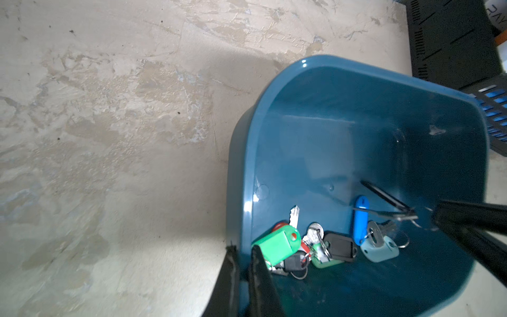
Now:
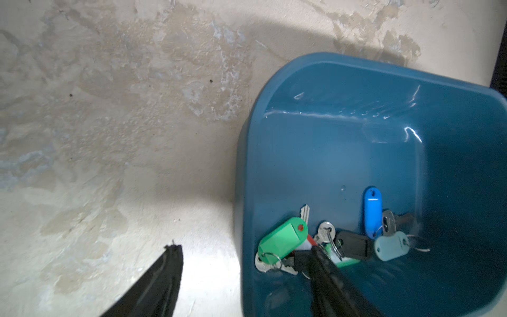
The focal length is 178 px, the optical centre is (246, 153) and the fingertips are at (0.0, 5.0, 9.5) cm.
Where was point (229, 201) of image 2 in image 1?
[206, 212]
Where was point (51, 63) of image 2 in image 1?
[42, 116]
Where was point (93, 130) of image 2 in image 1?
[77, 164]
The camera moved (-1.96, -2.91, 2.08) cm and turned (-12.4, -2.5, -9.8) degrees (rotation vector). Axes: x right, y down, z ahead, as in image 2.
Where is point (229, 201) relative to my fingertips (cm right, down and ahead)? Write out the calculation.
Match in image 1: (206, 212)
Lens distortion: small
With the camera's turn undone = (206, 212) rotated by (12.4, 2.5, 9.8) degrees = (210, 165)
Disparity in y = 165 - 201 = -36 px
Pixels from centre = 165 - 153 = 12 px
Depth = (focal length * move down - pixels from centre * move ahead) / disparity = (178 * (-2.91) - 12 * 2.08) / (-36) = (-517.98 - 24.96) / (-36) = -542.94 / (-36) = 15.1 cm
Right of the camera: about -1.4 cm
Down from the camera: about 3.8 cm
From the fingertips = (right, down, depth) - fingertips = (-1.4, 3.8, 15.1) - (0.0, 5.0, 9.5) = (-1.4, -1.2, 5.6) cm
Between the fingers? no
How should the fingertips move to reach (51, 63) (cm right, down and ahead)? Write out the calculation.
Match in image 1: (42, 116)
Lens distortion: small, but non-square pixels can throw off triangulation
Depth by eye: about 11.3 cm
Right of the camera: about -12.5 cm
Down from the camera: about -5.4 cm
From the fingertips = (right, down, depth) - fingertips = (-12.5, -5.4, 11.3) - (0.0, 5.0, 9.5) = (-12.5, -10.4, 1.8) cm
Between the fingers? no
